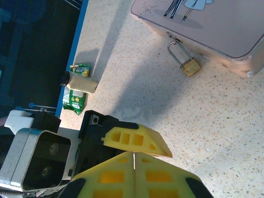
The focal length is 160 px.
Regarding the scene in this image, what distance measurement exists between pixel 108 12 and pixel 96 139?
49.2 centimetres

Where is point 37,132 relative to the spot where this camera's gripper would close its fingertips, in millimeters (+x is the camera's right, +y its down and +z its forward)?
(-71, -11, 24)

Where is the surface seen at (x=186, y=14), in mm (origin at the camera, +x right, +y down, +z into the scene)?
(81, -130, 241)

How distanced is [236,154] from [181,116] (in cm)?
10.7

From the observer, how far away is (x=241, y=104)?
0.250 m

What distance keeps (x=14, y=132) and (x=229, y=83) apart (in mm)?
294

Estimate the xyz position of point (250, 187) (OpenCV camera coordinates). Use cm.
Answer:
(16.8, 12.3, 22.8)

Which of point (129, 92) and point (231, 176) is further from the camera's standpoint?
point (129, 92)

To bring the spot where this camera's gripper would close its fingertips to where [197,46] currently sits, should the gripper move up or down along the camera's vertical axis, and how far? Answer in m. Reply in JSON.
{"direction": "up", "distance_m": 0.112}

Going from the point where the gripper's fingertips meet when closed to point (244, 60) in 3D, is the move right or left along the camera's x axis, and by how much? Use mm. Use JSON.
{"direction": "right", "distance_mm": 129}

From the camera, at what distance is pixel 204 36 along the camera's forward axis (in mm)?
217

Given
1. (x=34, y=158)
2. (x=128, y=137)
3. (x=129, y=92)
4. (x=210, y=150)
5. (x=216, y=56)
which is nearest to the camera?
(x=34, y=158)

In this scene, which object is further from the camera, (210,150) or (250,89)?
(210,150)

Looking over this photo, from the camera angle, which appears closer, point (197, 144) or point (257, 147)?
point (257, 147)

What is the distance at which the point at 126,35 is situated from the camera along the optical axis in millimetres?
451

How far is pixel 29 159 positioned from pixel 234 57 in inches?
8.95

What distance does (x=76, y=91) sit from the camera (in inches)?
21.07

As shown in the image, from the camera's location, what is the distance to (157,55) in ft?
1.221

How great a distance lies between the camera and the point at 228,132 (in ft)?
0.837

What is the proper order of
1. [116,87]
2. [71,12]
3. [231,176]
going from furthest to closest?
[71,12] > [116,87] > [231,176]

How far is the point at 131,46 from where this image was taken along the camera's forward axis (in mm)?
430

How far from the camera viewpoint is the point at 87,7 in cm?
62.6

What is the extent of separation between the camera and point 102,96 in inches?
18.83

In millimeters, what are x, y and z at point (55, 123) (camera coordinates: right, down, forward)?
(-66, 19, 137)

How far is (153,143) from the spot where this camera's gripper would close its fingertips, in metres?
0.051

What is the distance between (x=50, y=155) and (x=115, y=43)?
40.9 centimetres

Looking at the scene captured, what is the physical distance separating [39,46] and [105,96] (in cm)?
35.7
